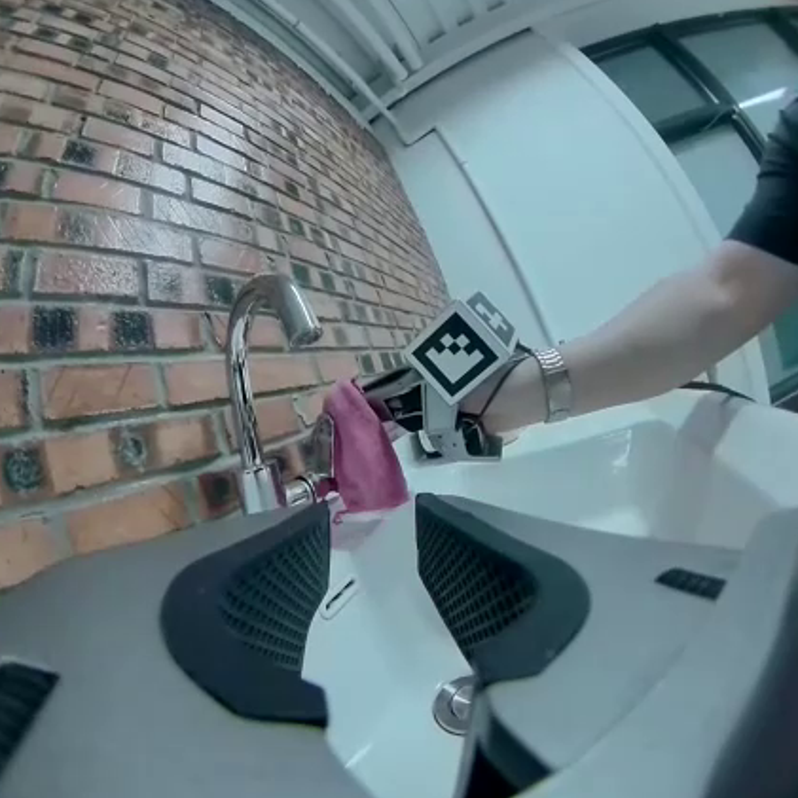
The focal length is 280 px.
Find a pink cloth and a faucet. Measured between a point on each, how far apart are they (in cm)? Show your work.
Pink cloth: pixel (368, 471), depth ≈ 27.8 cm
Faucet: pixel (262, 489), depth ≈ 24.1 cm
Gap across the image ≈ 9.8 cm
Depth gap = 27.8 - 24.1 = 3.7 cm
Straight-line distance = √(gap across the image² + depth gap²) = √(9.8² + 3.7²) = 10.5 cm
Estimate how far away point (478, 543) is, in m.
0.07
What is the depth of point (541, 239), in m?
1.25
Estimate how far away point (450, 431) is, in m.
0.25
